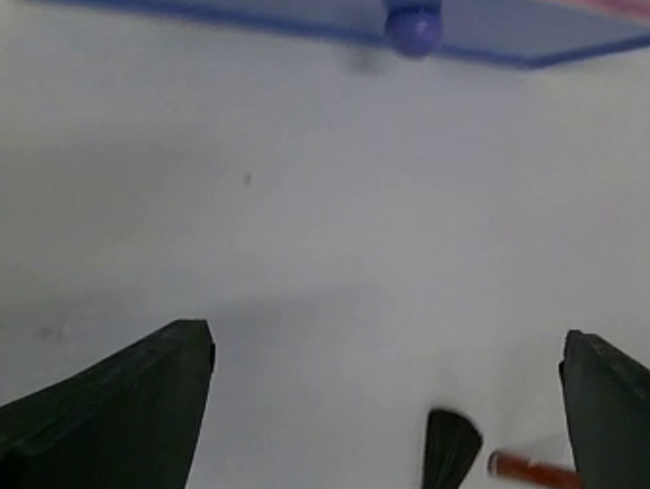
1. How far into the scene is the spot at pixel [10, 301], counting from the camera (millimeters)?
208 millimeters from the camera.
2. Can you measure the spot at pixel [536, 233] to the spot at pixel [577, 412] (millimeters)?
I'd say 229 millimeters.
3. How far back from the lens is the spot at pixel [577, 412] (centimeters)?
13.1 centimeters.
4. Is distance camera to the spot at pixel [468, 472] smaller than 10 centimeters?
No.
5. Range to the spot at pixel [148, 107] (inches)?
About 9.2 inches from the camera.
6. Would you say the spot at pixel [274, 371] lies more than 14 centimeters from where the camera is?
Yes.
